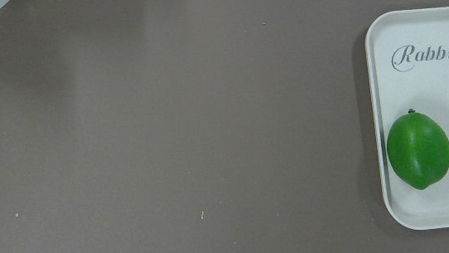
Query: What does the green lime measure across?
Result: 0.058 metres
